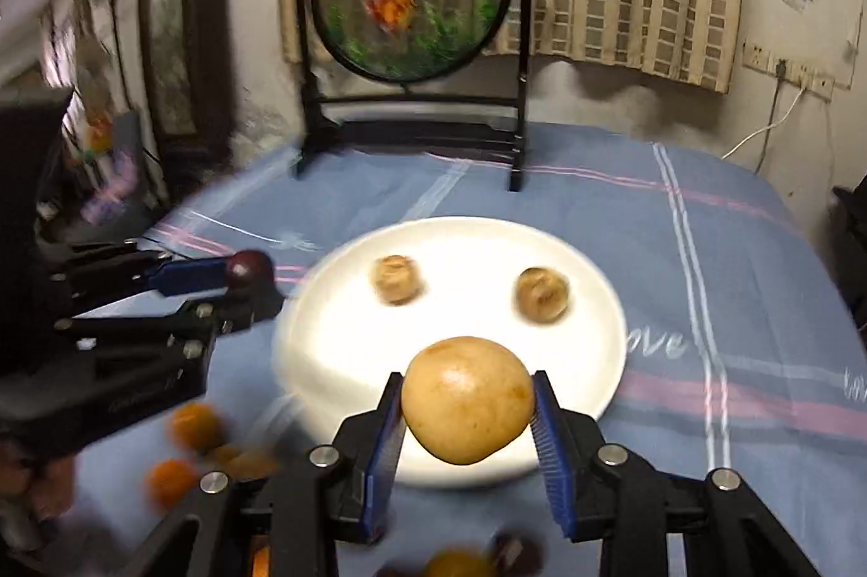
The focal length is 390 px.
Could you tell me the width of the smooth tan round fruit near (468, 400) (inches)?
Answer:
About 1.4in
I'd like to know the distance between the round framed screen near (413, 0) and the smooth tan round fruit near (468, 400). (Unit: inches)
Answer:
About 21.1in
